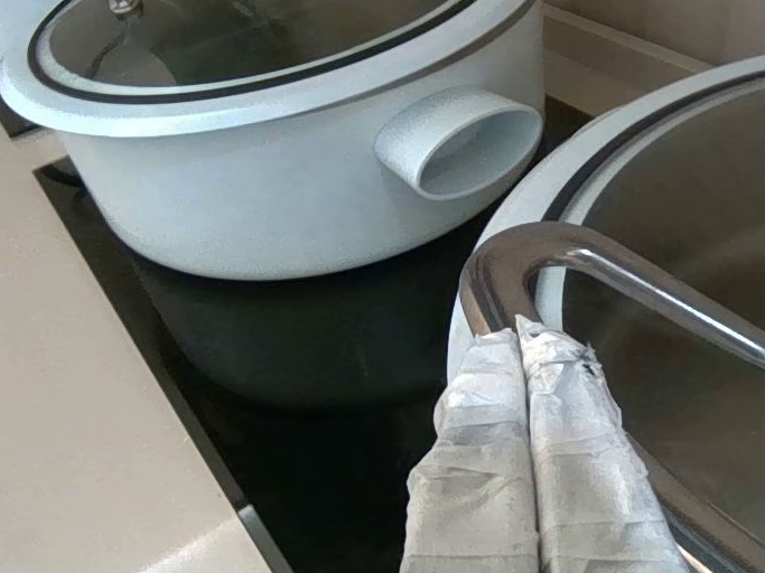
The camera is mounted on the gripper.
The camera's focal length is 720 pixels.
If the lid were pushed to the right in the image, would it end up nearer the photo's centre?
yes
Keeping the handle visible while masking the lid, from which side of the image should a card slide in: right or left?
left
